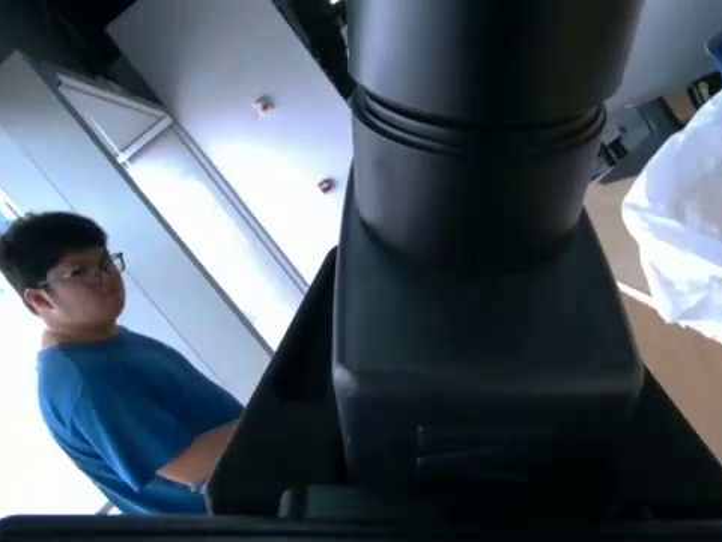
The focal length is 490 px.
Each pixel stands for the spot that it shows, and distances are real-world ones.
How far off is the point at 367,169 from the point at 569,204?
0.03 meters

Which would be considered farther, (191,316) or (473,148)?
(191,316)

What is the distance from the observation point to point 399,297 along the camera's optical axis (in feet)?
0.22

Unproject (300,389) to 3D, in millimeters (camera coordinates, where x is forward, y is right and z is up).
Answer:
(81, -10, -19)

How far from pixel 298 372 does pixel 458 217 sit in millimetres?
38

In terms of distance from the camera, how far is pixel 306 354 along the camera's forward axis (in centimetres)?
8.6

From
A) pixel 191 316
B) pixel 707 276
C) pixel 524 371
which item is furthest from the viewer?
pixel 191 316

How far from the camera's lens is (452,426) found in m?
0.06

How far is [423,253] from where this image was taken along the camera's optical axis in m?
0.07

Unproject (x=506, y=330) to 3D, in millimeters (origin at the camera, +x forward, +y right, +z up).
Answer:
(63, 19, -8)

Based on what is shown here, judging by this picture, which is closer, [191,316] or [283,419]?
[283,419]

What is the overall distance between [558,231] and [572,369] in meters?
0.02

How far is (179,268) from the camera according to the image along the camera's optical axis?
2440mm

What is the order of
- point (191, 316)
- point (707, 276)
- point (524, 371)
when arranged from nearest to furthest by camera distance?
point (524, 371) → point (707, 276) → point (191, 316)

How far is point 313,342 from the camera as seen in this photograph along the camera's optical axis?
0.286 ft

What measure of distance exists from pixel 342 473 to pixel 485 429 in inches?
0.87

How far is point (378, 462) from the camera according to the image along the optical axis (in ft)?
0.22

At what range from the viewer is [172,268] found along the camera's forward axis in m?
2.44

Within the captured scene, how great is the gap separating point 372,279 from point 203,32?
151.46 inches

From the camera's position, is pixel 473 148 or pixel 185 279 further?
pixel 185 279

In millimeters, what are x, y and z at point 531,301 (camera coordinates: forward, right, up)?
(66, 24, -4)

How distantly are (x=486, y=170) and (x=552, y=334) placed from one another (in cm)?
2.3

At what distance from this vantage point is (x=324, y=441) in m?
0.07
